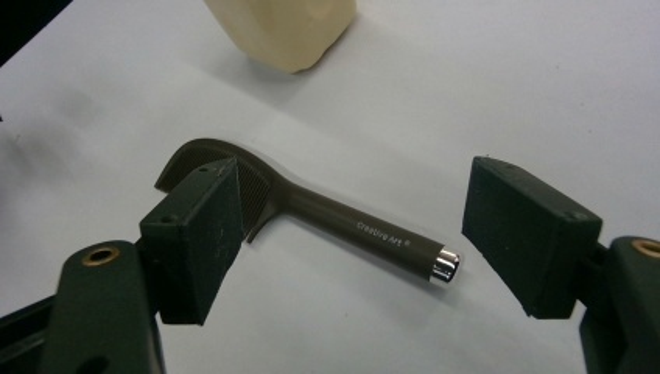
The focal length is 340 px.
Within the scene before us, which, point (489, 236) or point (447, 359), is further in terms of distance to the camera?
point (447, 359)

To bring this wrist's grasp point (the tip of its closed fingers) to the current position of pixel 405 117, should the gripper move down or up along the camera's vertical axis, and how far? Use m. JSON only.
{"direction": "up", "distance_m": 0.050}

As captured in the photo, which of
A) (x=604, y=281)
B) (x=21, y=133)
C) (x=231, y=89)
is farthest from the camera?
(x=21, y=133)

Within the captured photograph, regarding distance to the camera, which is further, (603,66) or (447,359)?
(603,66)

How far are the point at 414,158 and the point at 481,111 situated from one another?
0.049m

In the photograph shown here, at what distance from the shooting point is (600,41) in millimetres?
198

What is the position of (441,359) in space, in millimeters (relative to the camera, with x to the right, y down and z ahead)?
(51, 78, 152)

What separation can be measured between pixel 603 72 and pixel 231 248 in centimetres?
22.0

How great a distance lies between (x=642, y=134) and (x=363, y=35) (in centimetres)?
18.2

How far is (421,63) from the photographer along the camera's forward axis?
0.755ft

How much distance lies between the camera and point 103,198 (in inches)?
10.48

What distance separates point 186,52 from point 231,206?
281 millimetres

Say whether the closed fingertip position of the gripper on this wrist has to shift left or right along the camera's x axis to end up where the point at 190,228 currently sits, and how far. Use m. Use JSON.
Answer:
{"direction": "left", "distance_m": 0.038}

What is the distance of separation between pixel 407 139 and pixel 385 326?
0.108 m

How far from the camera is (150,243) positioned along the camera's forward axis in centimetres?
6.9

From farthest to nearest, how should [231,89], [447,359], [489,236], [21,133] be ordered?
[21,133], [231,89], [447,359], [489,236]

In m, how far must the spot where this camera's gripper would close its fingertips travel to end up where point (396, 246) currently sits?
0.061

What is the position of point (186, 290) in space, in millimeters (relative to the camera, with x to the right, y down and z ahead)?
(-31, 22, 72)

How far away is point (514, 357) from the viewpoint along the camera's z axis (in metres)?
0.144

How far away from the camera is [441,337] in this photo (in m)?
0.156

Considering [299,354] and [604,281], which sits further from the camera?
[299,354]

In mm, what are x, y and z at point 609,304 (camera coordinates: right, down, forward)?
(54, 23, 65)

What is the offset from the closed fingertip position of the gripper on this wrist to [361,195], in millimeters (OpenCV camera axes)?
(10, -1, 88)

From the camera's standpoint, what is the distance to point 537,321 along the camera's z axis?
0.147 meters

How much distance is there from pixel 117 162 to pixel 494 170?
291mm

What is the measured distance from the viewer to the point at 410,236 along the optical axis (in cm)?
16.3

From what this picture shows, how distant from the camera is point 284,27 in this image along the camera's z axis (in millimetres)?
220
